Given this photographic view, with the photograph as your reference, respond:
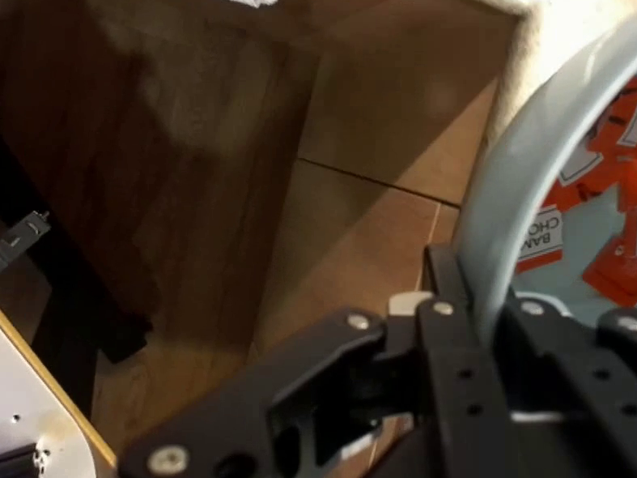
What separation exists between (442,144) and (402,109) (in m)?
0.14

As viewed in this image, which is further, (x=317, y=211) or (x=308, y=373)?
(x=317, y=211)

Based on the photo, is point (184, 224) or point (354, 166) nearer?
point (354, 166)

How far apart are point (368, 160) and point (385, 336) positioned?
75.3 centimetres

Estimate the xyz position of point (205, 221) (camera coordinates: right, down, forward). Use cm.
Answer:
(-24.6, -3.9, 132.2)

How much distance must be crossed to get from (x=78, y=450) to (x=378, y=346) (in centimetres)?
49.1

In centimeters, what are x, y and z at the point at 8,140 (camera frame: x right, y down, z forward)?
(-59.5, -19.0, 118.0)

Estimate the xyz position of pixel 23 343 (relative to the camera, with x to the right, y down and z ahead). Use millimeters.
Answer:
(-246, 87, 513)

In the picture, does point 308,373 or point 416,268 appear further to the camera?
point 416,268

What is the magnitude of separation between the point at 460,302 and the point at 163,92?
3.966 ft

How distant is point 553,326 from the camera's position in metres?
0.12

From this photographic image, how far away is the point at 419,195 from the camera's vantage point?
69.1 cm

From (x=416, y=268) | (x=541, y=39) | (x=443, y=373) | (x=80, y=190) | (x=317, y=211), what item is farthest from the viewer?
(x=80, y=190)

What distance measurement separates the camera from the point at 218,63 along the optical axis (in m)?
1.26

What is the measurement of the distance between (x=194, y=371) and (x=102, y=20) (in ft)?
2.52

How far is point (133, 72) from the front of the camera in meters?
1.22

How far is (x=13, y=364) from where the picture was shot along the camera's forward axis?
1.630 ft

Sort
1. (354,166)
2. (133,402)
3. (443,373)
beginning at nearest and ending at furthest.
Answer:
1. (443,373)
2. (354,166)
3. (133,402)

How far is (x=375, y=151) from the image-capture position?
842 millimetres

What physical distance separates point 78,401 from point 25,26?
75.4cm

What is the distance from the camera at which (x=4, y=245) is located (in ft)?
1.54

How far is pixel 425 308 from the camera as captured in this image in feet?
0.42

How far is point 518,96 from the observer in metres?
0.52
